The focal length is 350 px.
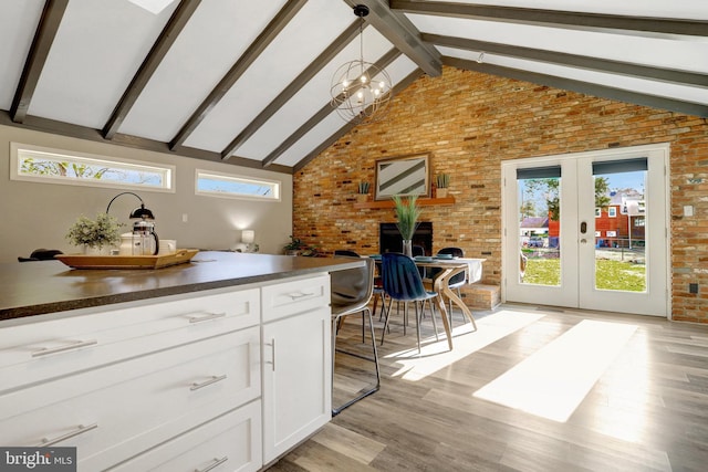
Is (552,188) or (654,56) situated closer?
(654,56)

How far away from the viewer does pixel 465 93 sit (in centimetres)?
535

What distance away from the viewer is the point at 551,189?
15.8 ft

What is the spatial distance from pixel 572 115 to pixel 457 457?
15.0 ft

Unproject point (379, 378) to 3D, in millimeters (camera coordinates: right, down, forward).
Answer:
(184, 1011, 2488)

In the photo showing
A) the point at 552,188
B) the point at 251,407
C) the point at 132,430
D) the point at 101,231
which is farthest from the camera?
the point at 552,188

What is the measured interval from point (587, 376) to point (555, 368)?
208 millimetres

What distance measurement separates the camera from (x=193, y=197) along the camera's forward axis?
5906 millimetres

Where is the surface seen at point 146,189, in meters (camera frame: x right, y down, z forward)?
(-3.12, -0.70, 5.29)

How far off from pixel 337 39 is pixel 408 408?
14.7 ft

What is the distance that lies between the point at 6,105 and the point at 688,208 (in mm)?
7886

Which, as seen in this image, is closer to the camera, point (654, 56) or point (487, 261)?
point (654, 56)

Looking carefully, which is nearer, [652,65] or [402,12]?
[652,65]

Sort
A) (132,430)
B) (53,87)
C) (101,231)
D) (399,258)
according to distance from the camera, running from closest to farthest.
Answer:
1. (132,430)
2. (101,231)
3. (399,258)
4. (53,87)

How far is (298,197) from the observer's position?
7.46 meters

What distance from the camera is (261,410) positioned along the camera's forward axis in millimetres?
1447

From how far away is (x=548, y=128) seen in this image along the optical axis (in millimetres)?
4738

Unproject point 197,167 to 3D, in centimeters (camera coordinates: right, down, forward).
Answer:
(-265, -116, 595)

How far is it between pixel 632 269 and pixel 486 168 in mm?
2208

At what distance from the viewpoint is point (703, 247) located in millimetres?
3916

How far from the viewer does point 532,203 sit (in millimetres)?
4949

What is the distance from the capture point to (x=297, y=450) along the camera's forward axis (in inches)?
66.5

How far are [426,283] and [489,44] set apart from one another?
119 inches
